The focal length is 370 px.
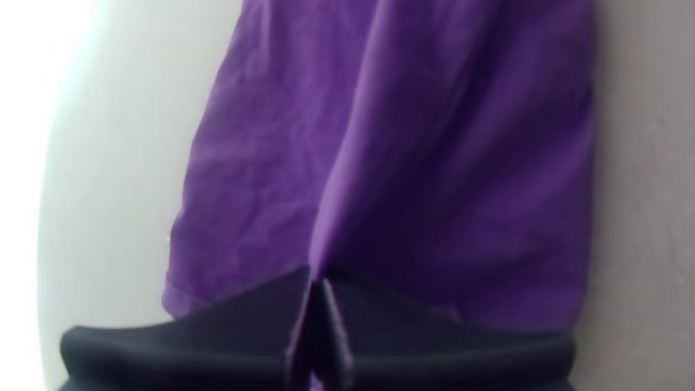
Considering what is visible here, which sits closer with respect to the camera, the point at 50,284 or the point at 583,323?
the point at 583,323

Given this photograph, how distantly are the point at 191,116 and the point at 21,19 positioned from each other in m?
0.416

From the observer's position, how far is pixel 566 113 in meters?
0.122

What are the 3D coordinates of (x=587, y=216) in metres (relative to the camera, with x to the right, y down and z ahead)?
(0.089, 0.009, 0.117)

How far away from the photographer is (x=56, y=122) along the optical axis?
0.285m

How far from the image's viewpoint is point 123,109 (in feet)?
0.763

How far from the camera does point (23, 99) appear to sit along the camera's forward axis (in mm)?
352

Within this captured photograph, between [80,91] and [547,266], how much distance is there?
369 mm

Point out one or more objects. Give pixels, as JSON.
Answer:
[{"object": "shirt", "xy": [408, 96]}]

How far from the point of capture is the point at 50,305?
0.271m

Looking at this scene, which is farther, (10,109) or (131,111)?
(10,109)

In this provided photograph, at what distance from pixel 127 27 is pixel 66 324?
273 millimetres

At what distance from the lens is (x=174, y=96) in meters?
0.210

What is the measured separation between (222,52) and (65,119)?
0.211 metres

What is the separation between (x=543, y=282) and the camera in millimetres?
122

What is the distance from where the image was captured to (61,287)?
0.858 feet

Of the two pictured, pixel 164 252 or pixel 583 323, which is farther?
pixel 164 252

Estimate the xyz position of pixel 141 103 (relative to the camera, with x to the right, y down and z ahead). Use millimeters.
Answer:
(-142, -64, 224)
